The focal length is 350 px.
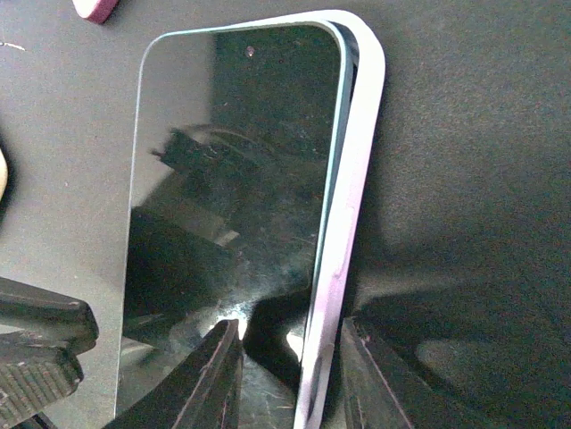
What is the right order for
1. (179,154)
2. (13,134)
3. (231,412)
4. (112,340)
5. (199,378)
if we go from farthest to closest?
1. (13,134)
2. (112,340)
3. (179,154)
4. (231,412)
5. (199,378)

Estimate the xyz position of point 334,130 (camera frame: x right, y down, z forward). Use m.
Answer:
(0.012, -0.020, 0.082)

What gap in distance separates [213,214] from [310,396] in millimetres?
56

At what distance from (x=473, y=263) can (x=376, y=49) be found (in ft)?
0.185

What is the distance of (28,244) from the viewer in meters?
0.213

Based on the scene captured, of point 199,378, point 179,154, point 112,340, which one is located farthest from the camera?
point 112,340

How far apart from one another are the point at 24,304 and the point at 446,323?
10.8 centimetres

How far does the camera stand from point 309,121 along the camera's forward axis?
86mm

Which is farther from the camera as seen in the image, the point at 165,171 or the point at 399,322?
the point at 165,171

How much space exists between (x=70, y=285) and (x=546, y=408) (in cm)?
20.2

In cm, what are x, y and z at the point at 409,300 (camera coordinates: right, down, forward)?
(3.2, 2.2, 8.8)

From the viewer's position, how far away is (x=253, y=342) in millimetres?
98

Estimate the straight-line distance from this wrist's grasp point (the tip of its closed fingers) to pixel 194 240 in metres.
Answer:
0.042

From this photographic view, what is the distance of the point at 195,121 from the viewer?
0.108 metres

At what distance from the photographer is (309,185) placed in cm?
8.6

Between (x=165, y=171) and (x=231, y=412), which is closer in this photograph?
(x=231, y=412)

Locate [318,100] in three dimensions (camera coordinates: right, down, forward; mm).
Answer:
(9, -28, 84)

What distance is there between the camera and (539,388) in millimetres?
74

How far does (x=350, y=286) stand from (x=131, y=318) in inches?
3.30

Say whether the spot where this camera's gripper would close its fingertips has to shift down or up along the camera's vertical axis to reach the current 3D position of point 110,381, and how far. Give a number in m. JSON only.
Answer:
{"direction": "down", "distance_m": 0.045}

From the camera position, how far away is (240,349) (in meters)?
0.097

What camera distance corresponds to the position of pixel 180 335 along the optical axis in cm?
11.5

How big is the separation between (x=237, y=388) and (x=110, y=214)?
0.108m

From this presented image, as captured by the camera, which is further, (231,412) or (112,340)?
(112,340)

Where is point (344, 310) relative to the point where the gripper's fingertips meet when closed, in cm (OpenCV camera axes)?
(1.5, -0.7, 0.3)

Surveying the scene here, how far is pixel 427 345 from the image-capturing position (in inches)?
3.39

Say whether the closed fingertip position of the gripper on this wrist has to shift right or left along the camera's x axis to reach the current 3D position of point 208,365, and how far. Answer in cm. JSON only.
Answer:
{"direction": "left", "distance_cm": 1.7}
